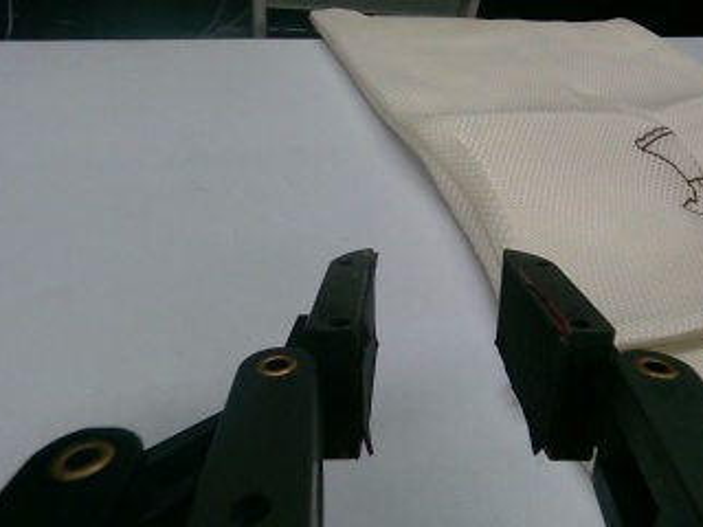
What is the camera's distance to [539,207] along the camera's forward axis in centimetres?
26.7

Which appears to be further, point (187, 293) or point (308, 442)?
point (187, 293)

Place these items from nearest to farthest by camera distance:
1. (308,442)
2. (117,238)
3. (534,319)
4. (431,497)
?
1. (308,442)
2. (534,319)
3. (431,497)
4. (117,238)

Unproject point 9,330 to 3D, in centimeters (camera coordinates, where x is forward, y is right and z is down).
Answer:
(18.7, -12.6, 2.5)

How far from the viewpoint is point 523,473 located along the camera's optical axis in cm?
16.8

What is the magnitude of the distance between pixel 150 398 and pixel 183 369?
0.048ft

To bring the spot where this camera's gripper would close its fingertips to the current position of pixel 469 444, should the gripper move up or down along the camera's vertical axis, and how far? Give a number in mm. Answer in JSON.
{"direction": "down", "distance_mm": 60}

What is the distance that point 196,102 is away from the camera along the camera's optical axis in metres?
0.31

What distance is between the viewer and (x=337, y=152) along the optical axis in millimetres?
288

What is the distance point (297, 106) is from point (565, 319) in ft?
0.91

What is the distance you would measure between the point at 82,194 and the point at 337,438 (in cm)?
21.4

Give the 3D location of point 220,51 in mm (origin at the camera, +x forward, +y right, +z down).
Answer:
(355, -94, -154)

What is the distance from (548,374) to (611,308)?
0.18 m

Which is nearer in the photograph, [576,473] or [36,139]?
[576,473]

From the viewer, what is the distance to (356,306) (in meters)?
0.08

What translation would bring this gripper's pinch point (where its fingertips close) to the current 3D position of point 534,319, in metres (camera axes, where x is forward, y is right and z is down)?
(-0.031, 0.013, 0.002)

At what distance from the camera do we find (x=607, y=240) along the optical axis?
0.26 metres

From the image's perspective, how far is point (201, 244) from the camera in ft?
0.74

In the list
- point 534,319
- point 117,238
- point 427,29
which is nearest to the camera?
point 534,319

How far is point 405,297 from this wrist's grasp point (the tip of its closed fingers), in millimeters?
107

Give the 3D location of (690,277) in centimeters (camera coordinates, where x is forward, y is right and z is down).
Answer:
(24.4, 18.6, 0.8)

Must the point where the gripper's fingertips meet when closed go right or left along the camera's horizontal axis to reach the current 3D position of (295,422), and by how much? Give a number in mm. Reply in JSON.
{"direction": "left", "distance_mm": 26}

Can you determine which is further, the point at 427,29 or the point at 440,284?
the point at 427,29

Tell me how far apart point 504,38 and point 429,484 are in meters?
0.42

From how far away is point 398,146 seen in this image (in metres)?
0.30

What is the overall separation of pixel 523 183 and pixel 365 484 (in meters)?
0.19

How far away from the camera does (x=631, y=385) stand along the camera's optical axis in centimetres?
6.1
